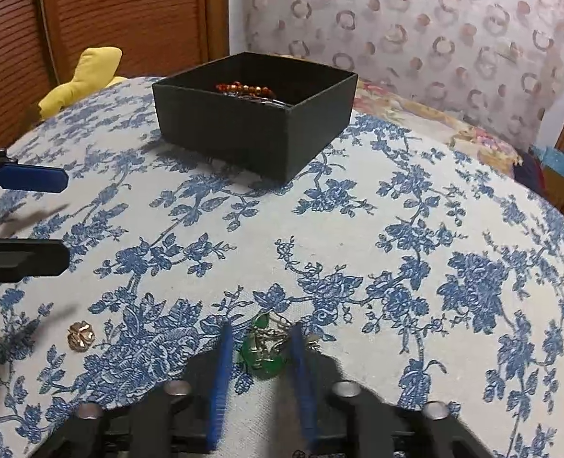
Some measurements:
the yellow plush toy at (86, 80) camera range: 504 mm
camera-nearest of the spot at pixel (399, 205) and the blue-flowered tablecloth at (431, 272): The blue-flowered tablecloth at (431, 272)
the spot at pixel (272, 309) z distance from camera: 136 mm
